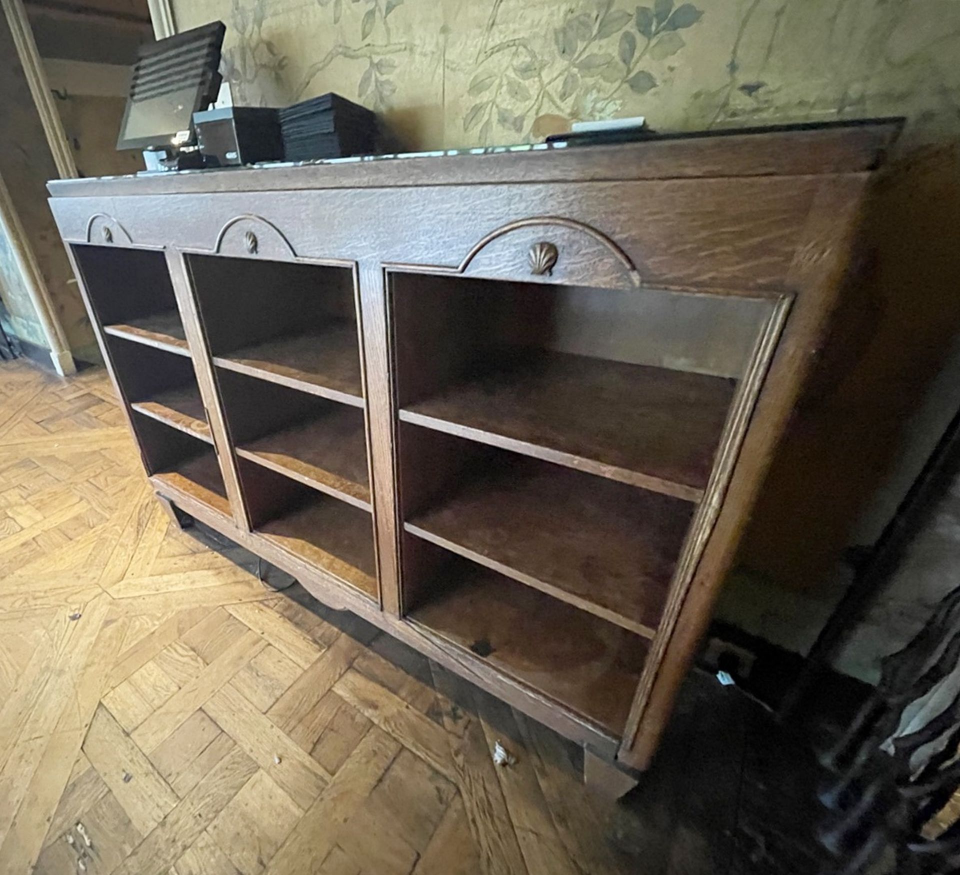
Next, the distance between the pos touchscreen monitor at (172,88) and the wooden cabinet at (482,387).
A) 20.1 in B) 9.7 in C) 41.8 in D) 87.0 in
C
How far from the camera would you say the arched carved panel at (552,254) is?
A) 29.2 in B) 15.4 in
A
How far is it from the spot at (616,102) over to the arched carved panel at (552,254)?
A) 10.2 in B) 33.5 in C) 60.8 in D) 18.5 in
D
